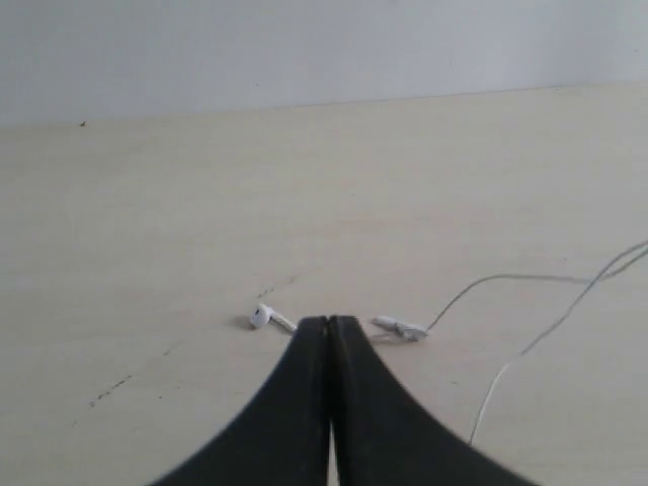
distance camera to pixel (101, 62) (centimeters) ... 62
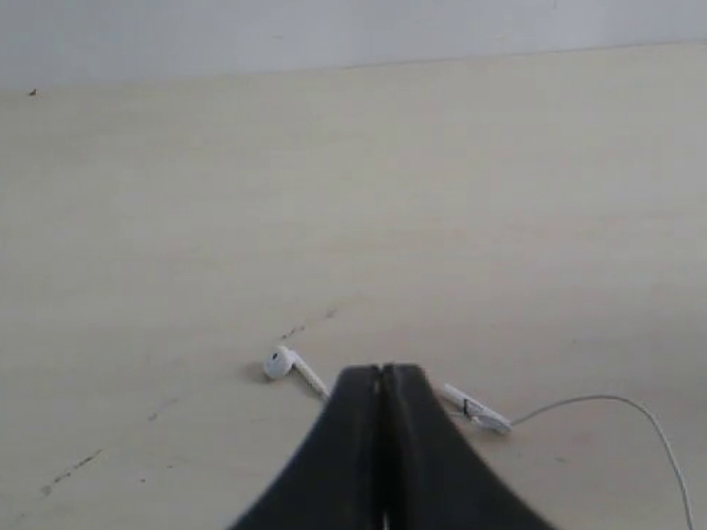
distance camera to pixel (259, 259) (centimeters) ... 44
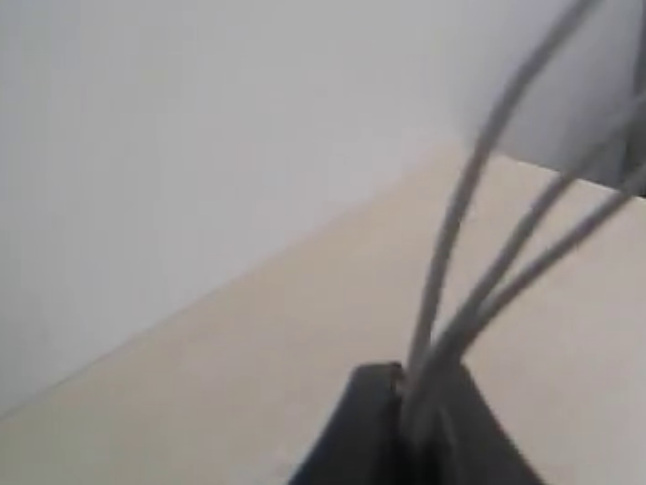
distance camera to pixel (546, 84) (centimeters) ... 114
